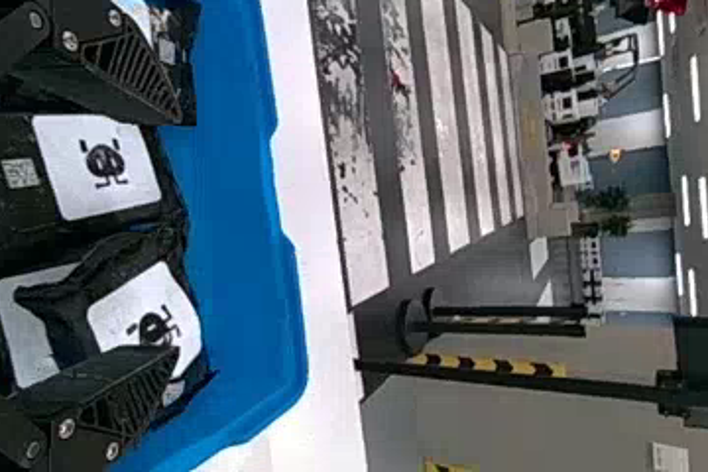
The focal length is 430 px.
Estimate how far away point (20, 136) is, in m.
0.212
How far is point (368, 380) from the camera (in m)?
2.059
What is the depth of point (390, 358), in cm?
226.0
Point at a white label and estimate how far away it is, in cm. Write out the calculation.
Position in the image: (95, 150)
Opposite edges: (48, 172), (147, 145)
Apparent size = √((147 - 48)² + (172 - 145)²) = 103 px
Physical size ≈ 6.2 cm
Depth = focal length × physical size / apparent size = 430 × 6.2 / 103 = 25.9 cm
